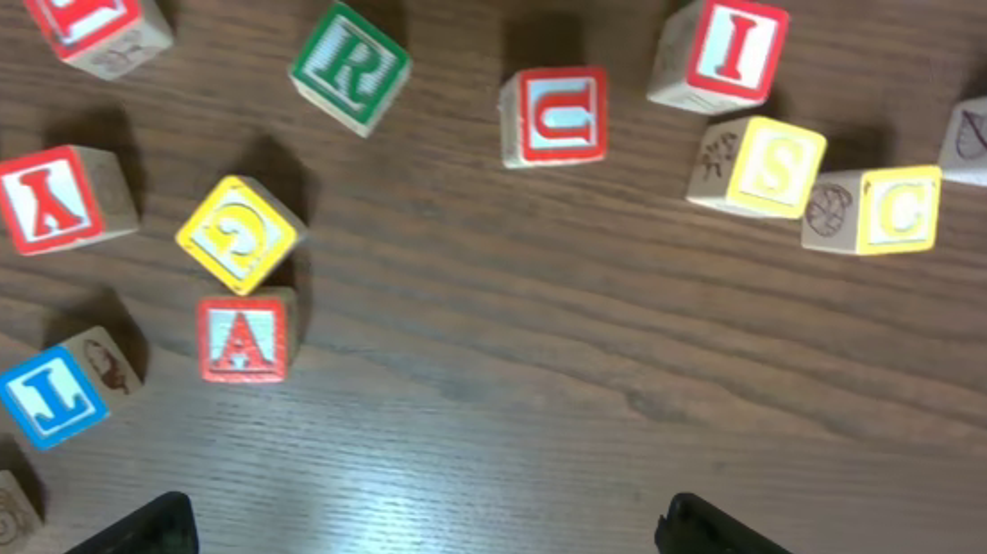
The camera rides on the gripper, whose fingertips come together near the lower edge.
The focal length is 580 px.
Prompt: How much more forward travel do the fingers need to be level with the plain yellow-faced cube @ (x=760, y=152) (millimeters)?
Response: 136 mm forward.

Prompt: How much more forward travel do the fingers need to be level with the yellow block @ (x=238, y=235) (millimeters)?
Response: 117 mm forward.

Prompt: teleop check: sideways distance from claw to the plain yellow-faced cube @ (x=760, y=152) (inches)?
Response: For the plain yellow-faced cube @ (x=760, y=152): 4.6 in right.

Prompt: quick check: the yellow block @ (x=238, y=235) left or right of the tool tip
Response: I'd say left.

